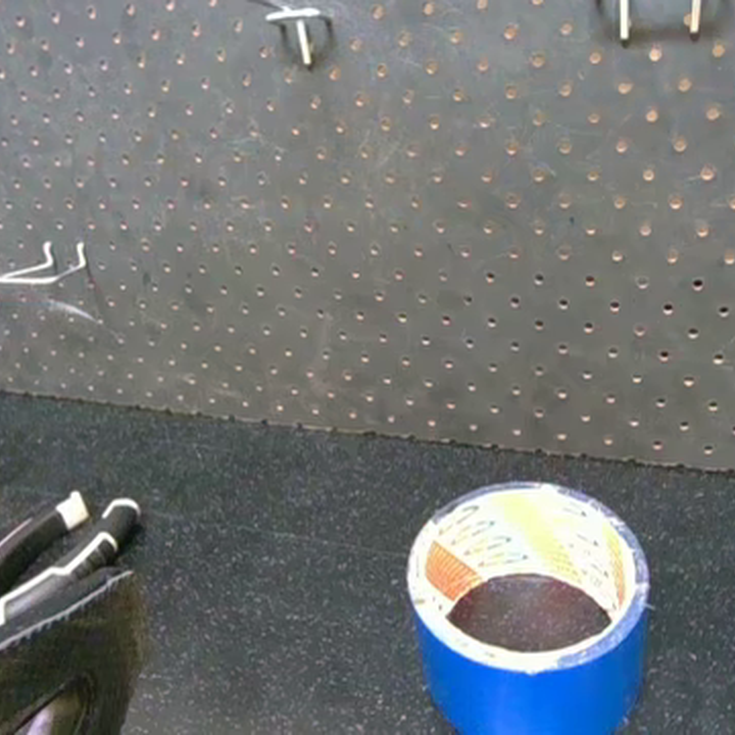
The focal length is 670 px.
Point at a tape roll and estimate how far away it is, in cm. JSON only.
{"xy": [521, 527], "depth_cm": 29.2}
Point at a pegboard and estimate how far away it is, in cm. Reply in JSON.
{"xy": [721, 252], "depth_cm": 31.5}
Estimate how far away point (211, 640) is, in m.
0.294
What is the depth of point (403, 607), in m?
0.301
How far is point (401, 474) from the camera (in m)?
0.385
